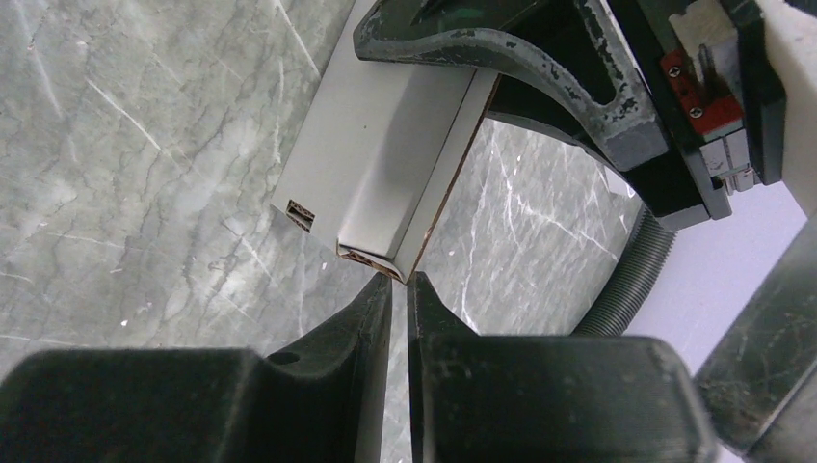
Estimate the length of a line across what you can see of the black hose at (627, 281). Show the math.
True size ≈ 4.9 cm
Edges: (613, 273), (648, 292)
Apparent size = √((648 − 613)² + (292 − 273)²) = 40 px
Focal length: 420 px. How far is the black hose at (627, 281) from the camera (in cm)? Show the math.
Depth = focal length × true size / apparent size = 420 × 4.9 / 40 = 51.5 cm
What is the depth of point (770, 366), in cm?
6.2
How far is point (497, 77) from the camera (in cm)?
13.4
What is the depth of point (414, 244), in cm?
13.6
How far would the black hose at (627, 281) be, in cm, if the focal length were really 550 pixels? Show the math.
Depth = focal length × true size / apparent size = 550 × 4.9 / 40 = 67.4 cm
